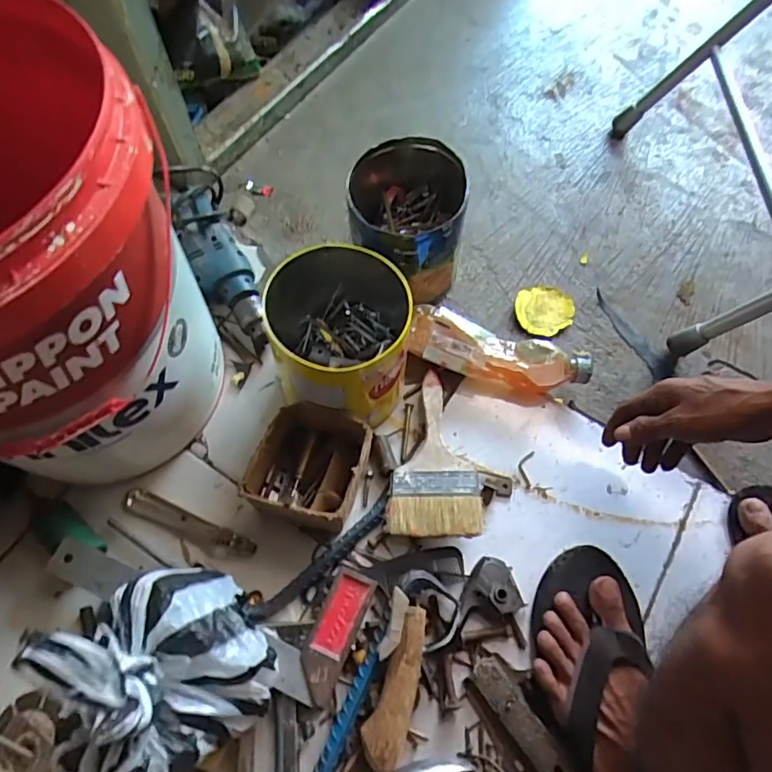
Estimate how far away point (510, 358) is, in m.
0.62
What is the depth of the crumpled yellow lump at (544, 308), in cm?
73.0
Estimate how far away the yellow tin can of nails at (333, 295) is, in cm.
59.9
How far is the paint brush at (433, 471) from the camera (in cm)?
59.7
